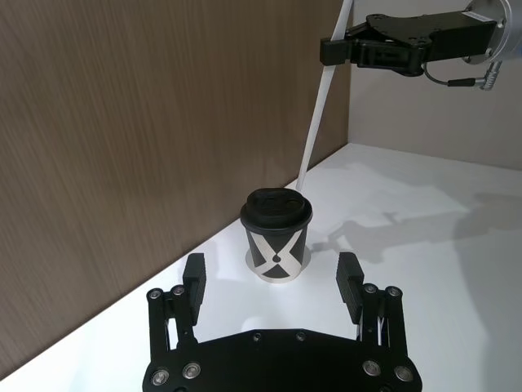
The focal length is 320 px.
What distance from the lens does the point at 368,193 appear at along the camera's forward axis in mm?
625

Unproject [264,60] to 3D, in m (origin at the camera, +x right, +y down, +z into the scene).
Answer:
(0.008, -0.227, 0.527)

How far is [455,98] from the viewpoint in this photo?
693 millimetres

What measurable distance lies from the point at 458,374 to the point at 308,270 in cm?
20.0

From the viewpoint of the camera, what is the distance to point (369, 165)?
0.750 meters

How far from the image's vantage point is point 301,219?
0.380 metres

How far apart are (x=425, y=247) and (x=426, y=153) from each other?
1.283 ft

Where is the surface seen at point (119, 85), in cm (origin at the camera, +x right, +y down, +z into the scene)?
(-15.4, -12.4, 35.2)

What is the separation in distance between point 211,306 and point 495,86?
692 millimetres

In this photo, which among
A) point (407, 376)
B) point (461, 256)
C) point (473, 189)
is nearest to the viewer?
point (407, 376)

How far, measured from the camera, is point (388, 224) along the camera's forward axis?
52.6cm

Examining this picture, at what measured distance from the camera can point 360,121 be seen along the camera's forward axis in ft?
2.753

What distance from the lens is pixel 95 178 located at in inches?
14.04

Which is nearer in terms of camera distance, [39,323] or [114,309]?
[39,323]

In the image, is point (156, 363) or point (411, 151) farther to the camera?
point (411, 151)

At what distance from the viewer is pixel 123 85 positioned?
1.164 feet

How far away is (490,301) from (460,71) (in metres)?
0.507
